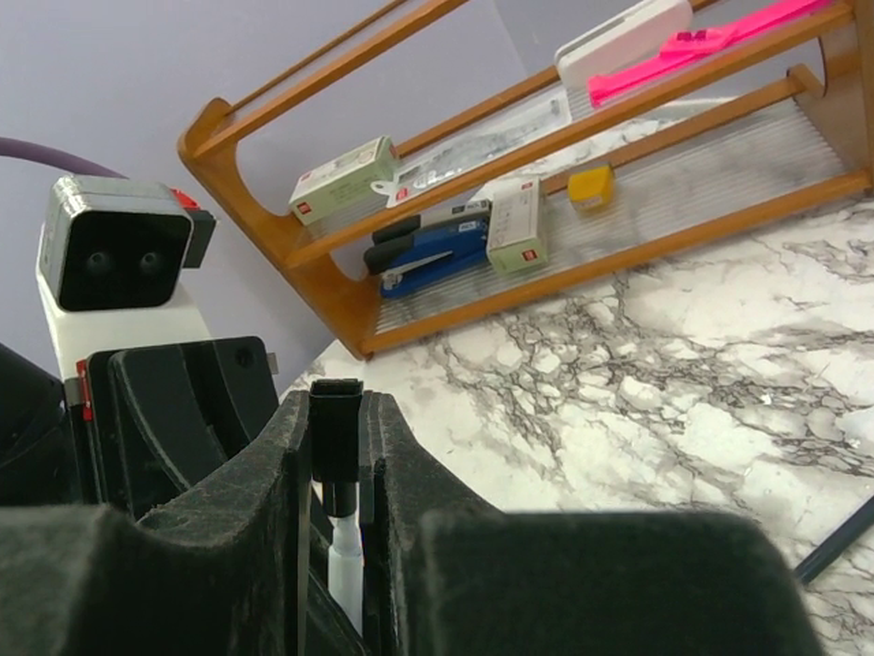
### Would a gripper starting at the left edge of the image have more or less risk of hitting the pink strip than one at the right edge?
less

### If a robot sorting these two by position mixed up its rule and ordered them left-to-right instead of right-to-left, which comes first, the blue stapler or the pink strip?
the blue stapler

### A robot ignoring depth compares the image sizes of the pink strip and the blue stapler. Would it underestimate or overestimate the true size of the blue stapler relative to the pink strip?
underestimate

